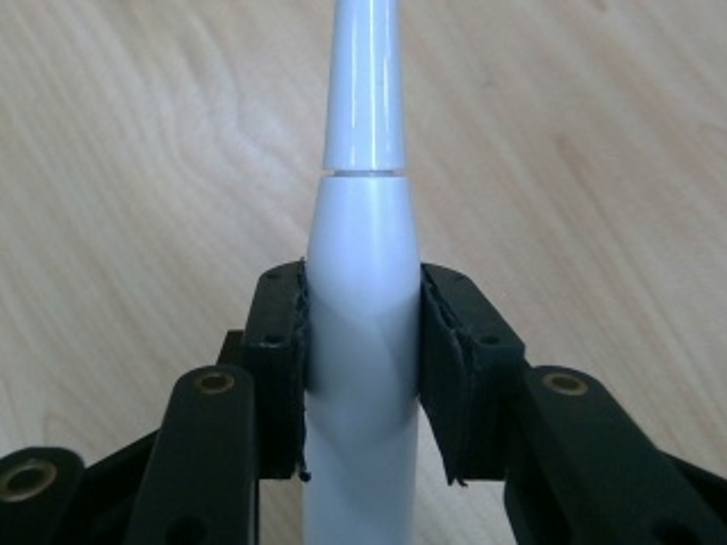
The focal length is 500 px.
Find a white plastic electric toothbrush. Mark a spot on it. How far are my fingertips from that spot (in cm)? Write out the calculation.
Where the fingertips would meet: pixel (358, 301), depth: about 11.2 cm
White plastic electric toothbrush: pixel (362, 253), depth: about 8.5 cm
Ahead = object depth - fingertip depth = 8.5 - 11.2 = -2.7 cm
Right of the fingertips: about -0.1 cm
Down from the fingertips: about -1.0 cm
Distance = sqrt(ahead^2 + right^2 + down^2) = sqrt((-2.7)^2 + (-0.1)^2 + (-1.0)^2) = 2.9 cm
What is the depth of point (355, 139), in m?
0.085
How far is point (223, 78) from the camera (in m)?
0.199
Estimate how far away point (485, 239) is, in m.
0.193
